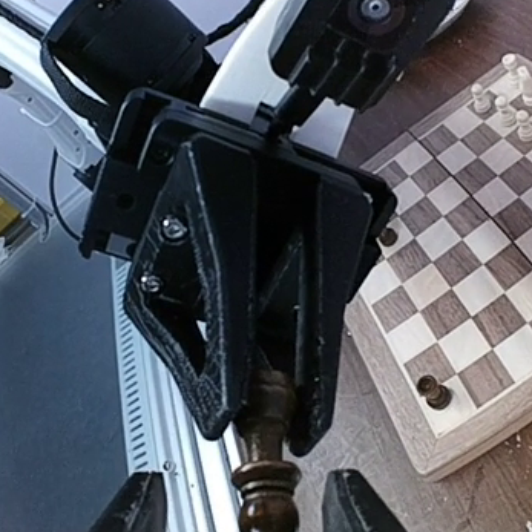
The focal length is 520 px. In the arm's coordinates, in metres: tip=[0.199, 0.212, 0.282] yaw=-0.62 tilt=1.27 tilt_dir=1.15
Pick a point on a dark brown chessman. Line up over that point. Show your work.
Dark brown chessman: at (264, 479)
Spot straight below the gripper: (250, 499)
Error right in the image ≈ 0.003 m
Error up in the image ≈ 0.005 m
Image right, in the arm's axes = (cos(yaw), sin(yaw)) = (cos(-0.62), sin(-0.62)) = (0.814, -0.581)
Image up, in the arm's axes = (-sin(yaw), cos(yaw)) = (0.581, 0.814)
Move = error right × image right + error up × image up = 0.003 × (0.814, -0.581) + 0.005 × (0.581, 0.814) = (0.005, 0.002) m
Goal = tip + move = (0.199, 0.212) + (0.005, 0.002) = (0.204, 0.214) m
Distance to move = √(0.005² + 0.002²) = 0.005 m
Already lined up (within 0.02 m)? 0.005 < 0.02, so yes
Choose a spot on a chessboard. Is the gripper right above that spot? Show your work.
Chessboard: at (509, 287)
Spot straight below the gripper: (250, 499)
Error right in the image ≈ 0.067 m
Error up in the image ≈ 0.175 m
Image right, in the arm's axes = (cos(yaw), sin(yaw)) = (cos(-0.62), sin(-0.62)) = (0.814, -0.581)
Image up, in the arm's axes = (-sin(yaw), cos(yaw)) = (0.581, 0.814)
Move = error right × image right + error up × image up = 0.067 × (0.814, -0.581) + 0.175 × (0.581, 0.814) = (0.156, 0.104) m
Goal = tip + move = (0.199, 0.212) + (0.156, 0.104) = (0.355, 0.316) m
Distance to move = √(0.156² + 0.104²) = 0.187 m
Lined up (within 0.02 m)? 0.187 ≥ 0.02, so no
